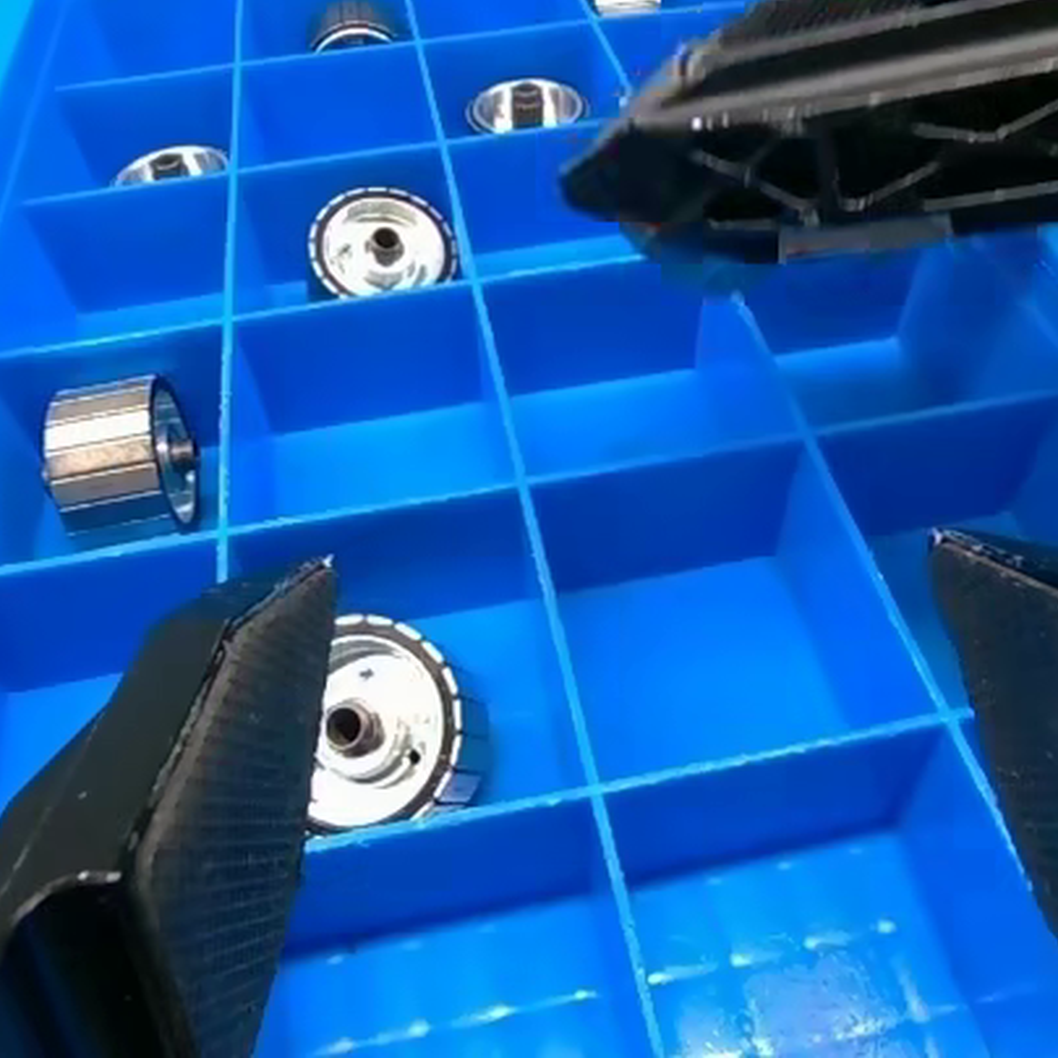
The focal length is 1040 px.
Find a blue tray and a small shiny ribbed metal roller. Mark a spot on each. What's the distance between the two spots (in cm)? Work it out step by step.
Blue tray: pixel (649, 497), depth ~ 18.9 cm
Small shiny ribbed metal roller: pixel (121, 455), depth ~ 19.0 cm
Difference across the image ~ 9.8 cm
Depth difference = 19.0 - 18.9 = 0.1 cm
Total distance = sqrt(difference across the image**2 + depth difference**2) = sqrt(9.8**2 + 0.1**2) = 9.8 cm
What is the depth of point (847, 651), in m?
0.18
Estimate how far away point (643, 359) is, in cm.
24.0
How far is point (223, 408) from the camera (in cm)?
19.1
